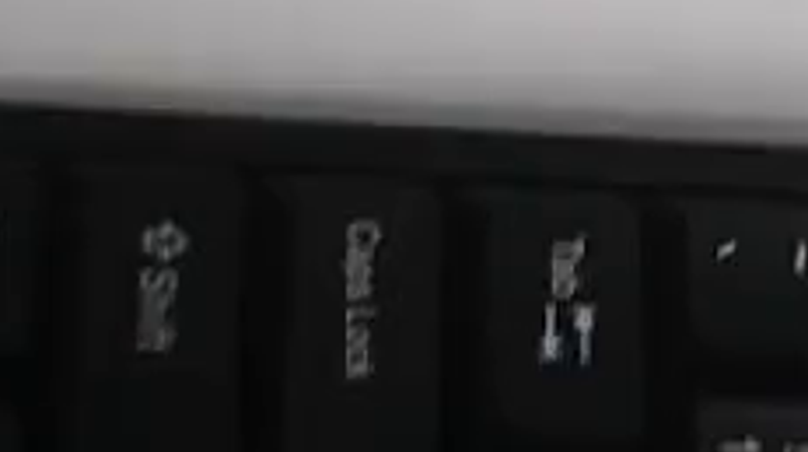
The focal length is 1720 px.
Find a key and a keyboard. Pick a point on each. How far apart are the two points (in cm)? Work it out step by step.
Key: at (358, 362), depth ≈ 15.8 cm
Keyboard: at (771, 439), depth ≈ 15.8 cm
Gap across the image ≈ 3.8 cm
Depth gap = 15.8 - 15.8 = 0.0 cm
Distance = sqrt(gap across the image^2 + depth gap^2) = sqrt(3.8^2 + 0.0^2) = 3.8 cm
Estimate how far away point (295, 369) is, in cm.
15.7
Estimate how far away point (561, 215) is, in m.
0.16
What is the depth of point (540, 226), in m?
0.16
